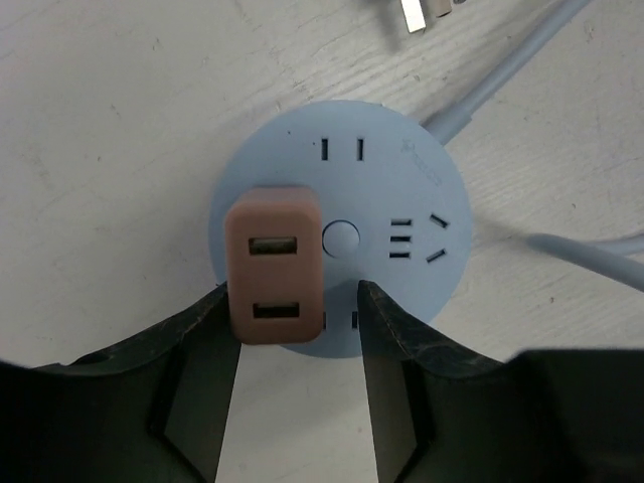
Scanning the picture right to left like Arabic text, which would you reach first, the white plastic charger block at column 387, row 185 or the plug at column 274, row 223?
Answer:
the white plastic charger block
Suppose the white plastic charger block at column 387, row 185 is moved to where the plug now sits. Which way does it go in the image, right or left?
Answer:
left
